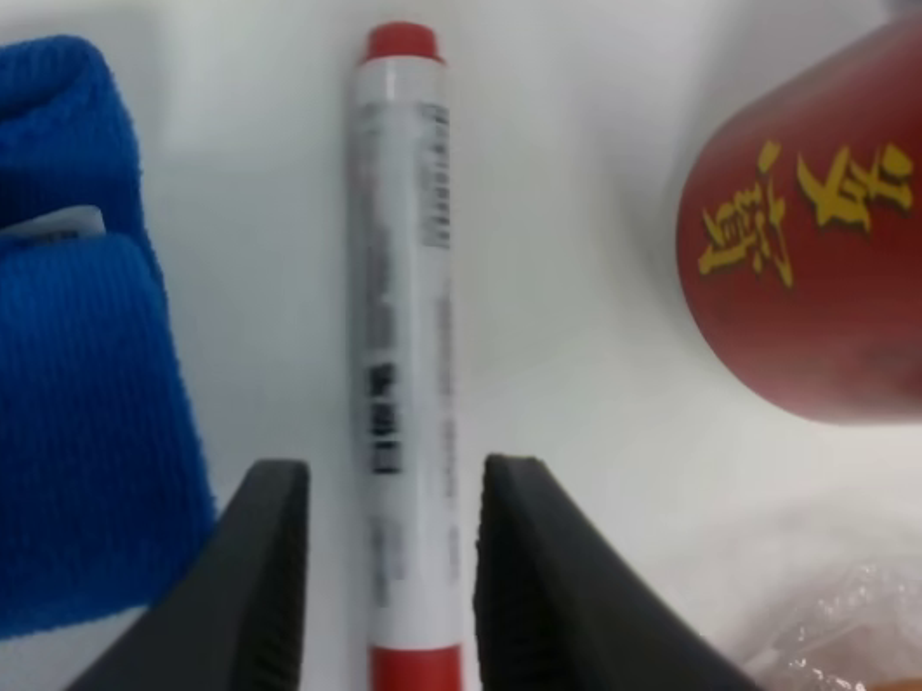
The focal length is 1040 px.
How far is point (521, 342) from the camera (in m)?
0.188
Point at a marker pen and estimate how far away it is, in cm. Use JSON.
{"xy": [401, 276], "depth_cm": 17.8}
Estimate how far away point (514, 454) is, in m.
0.184
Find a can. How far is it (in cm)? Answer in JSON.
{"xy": [818, 276], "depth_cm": 15.4}
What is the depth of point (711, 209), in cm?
18.5
